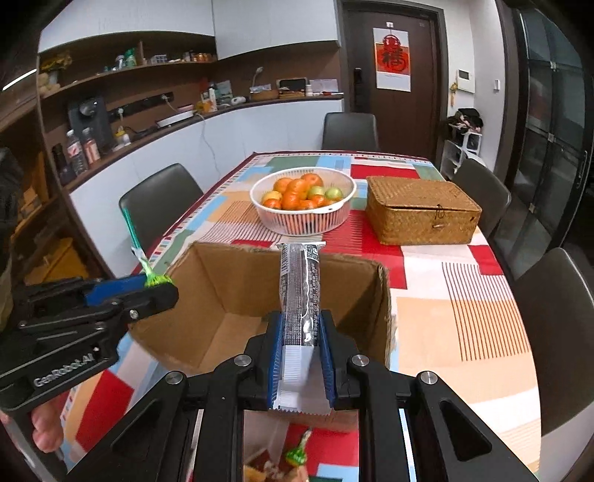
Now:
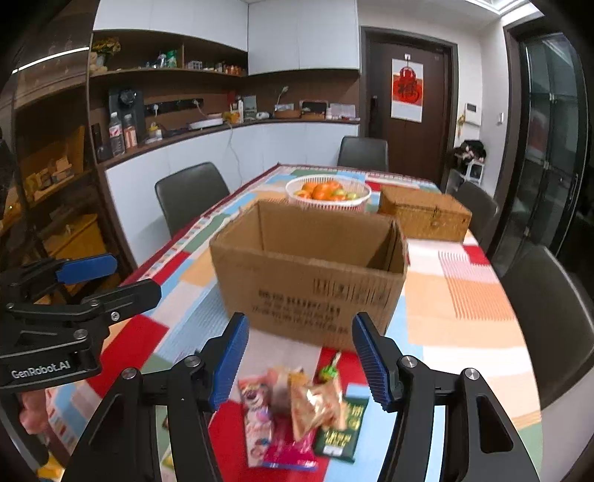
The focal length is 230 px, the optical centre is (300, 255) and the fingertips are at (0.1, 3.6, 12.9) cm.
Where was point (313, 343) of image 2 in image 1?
[280, 417]
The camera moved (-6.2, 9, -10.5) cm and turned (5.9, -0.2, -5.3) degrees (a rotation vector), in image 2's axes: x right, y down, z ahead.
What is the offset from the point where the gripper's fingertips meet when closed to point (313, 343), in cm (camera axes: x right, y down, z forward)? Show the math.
Match in image 1: (280, 417)
Lens distortion: too large to triangulate
Depth ≈ 30.6 cm
Right of the camera ≈ 1.9 cm
Down from the camera ≈ 12.3 cm
From the fingertips = (right, down, depth) − fingertips = (1.9, 12.3, 30.6) − (0.1, 3.6, 12.9) = (1.8, 8.7, 17.7) cm
Would closing now pinch that exact spot? no
